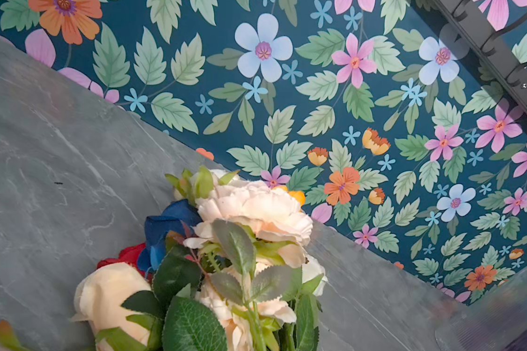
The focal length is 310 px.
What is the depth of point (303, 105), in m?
0.54
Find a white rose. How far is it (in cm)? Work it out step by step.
Location: (262, 208)
Opposite edges: (198, 209), (311, 231)
Apparent size = sqrt((311 - 198)**2 + (231 - 209)**2) = 115 px
Real size ~ 7.2 cm
Depth = focal length * real size / apparent size = 310 * 7.2 / 115 = 19.4 cm
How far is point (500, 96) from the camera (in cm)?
58.3
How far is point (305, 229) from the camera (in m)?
0.21
